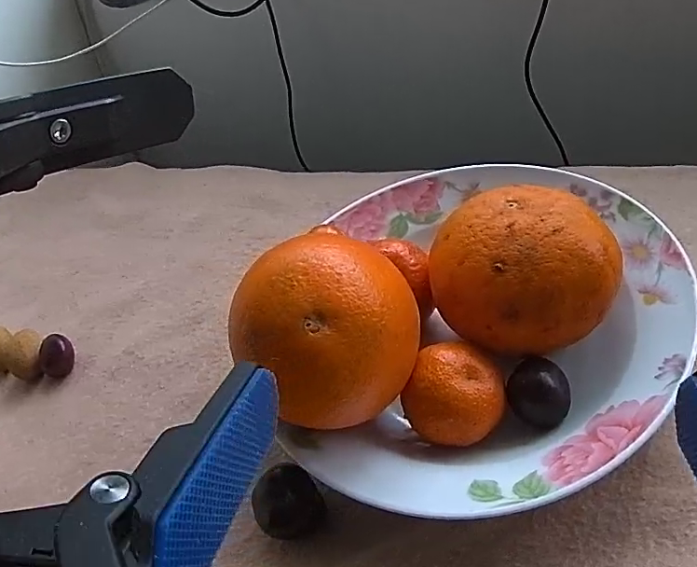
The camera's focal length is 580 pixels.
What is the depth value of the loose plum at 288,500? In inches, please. Around 7.5 in.
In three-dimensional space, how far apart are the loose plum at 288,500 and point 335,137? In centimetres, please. Around 38.8 cm.
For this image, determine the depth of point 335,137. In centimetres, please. Around 51.8 cm.
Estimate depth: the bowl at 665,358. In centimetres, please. Around 17.5 cm.
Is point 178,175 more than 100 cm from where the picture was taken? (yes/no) No.
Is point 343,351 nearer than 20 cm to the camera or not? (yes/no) Yes.
